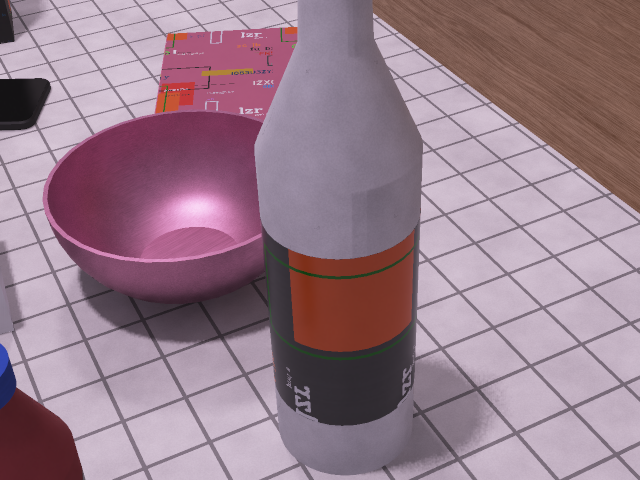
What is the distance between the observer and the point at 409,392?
516mm

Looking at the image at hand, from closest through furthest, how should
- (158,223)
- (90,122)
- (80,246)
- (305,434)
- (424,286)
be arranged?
(305,434), (80,246), (424,286), (158,223), (90,122)

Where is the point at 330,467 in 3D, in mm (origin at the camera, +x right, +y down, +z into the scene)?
(6, 122, 522)

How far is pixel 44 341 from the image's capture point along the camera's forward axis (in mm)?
615

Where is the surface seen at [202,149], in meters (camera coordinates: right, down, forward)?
(-0.085, -0.066, 0.708)

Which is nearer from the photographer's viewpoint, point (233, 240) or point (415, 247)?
point (415, 247)

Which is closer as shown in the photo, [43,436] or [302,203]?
[43,436]

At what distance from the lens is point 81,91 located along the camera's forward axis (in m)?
0.867

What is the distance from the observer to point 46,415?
1.258 feet

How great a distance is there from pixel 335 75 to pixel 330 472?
0.756 ft

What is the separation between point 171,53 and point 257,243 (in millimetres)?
371

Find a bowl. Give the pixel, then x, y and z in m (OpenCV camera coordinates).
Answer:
(162,205), at (-0.114, -0.025, 0.704)

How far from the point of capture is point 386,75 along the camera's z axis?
1.352ft

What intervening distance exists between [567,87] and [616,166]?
0.313m

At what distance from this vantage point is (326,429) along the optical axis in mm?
504

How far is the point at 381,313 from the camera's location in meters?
0.459

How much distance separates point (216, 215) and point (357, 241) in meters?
0.290

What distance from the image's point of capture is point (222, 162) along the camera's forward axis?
2.319ft
